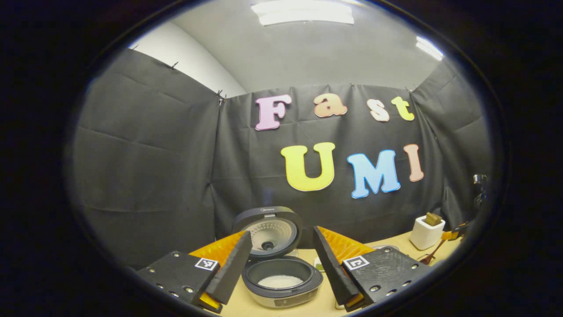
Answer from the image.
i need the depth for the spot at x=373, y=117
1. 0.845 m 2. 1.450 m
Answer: 1
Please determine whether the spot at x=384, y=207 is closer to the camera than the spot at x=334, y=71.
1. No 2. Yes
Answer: 2
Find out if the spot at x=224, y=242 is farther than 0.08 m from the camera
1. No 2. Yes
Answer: 2
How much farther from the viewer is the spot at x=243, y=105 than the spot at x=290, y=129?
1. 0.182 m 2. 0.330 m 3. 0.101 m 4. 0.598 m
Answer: 1
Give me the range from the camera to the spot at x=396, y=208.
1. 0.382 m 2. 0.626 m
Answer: 2
